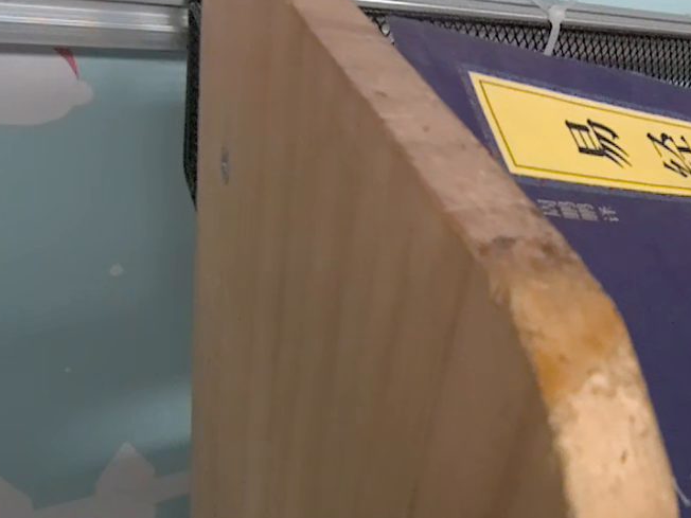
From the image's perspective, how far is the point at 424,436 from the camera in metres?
0.102

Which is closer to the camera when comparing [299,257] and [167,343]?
[299,257]

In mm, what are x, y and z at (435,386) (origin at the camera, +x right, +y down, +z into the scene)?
(13, 16, 98)

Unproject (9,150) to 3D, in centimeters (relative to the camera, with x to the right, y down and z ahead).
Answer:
(-13.8, -4.5, 38.1)

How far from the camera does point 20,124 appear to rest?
37.6 centimetres

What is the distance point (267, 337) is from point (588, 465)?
0.118 meters

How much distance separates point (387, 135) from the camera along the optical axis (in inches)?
4.23

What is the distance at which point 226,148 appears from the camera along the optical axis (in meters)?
0.208

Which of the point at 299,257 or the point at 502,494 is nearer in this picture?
the point at 502,494

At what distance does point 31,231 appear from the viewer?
40.3 centimetres

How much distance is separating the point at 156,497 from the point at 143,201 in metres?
0.202

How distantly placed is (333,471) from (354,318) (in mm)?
33

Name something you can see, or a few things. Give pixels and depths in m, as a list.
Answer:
- yellow label (624,141): 0.170 m

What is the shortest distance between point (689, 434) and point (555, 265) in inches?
1.77

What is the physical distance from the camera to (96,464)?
19.31 inches

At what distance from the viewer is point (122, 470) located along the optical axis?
0.501m

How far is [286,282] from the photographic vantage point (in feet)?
0.536

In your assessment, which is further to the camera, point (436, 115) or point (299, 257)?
point (299, 257)
